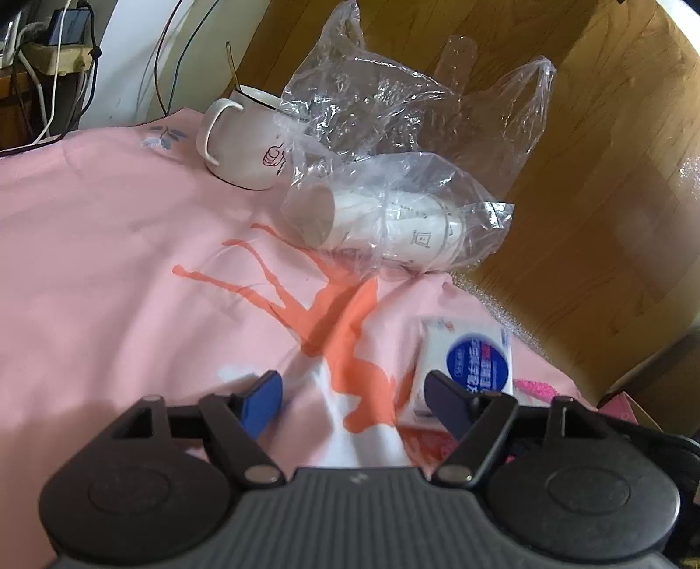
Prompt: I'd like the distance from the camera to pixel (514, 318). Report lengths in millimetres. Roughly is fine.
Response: 404

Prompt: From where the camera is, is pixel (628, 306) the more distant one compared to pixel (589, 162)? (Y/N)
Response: Y

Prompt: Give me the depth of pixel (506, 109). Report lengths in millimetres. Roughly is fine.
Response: 285

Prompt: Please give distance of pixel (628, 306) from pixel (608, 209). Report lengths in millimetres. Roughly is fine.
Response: 148

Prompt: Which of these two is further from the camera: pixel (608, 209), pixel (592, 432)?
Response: pixel (608, 209)

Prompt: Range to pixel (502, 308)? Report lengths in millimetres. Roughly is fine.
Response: 402

